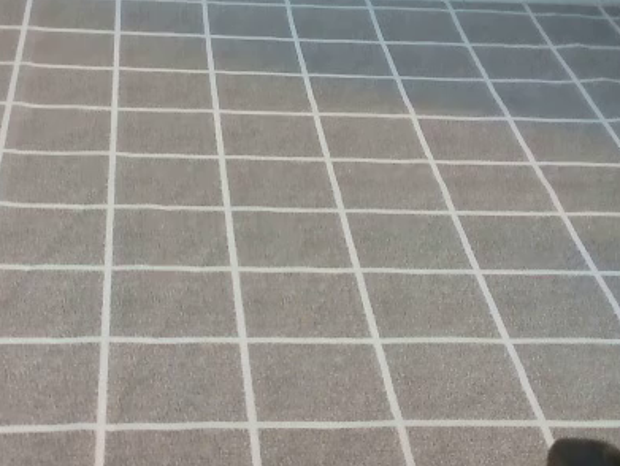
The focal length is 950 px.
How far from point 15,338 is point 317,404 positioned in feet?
0.36

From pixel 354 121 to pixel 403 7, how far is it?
5.89 inches

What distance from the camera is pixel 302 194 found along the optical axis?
17.07 inches

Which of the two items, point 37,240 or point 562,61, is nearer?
point 37,240

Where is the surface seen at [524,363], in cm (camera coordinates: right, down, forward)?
(7.9, 4.9, 36.2)

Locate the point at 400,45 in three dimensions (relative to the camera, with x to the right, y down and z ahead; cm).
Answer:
(5.2, -10.9, 56.6)

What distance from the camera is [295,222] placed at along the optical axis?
415 millimetres

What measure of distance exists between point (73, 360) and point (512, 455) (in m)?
0.15

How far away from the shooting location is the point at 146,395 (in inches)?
12.76

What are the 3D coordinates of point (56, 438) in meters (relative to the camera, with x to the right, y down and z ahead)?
(-0.082, 0.067, 0.304)

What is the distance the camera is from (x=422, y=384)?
346 millimetres

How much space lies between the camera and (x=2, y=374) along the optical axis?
12.72 inches

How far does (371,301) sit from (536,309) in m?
0.07

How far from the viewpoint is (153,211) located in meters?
0.41

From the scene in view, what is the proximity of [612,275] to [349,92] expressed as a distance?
172 millimetres

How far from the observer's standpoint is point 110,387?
32.5 cm

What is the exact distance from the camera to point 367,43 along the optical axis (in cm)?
56.3

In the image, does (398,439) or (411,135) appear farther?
(411,135)

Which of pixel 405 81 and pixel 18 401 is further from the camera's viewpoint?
pixel 405 81

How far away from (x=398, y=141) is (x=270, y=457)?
214 millimetres

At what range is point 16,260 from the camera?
0.37 metres
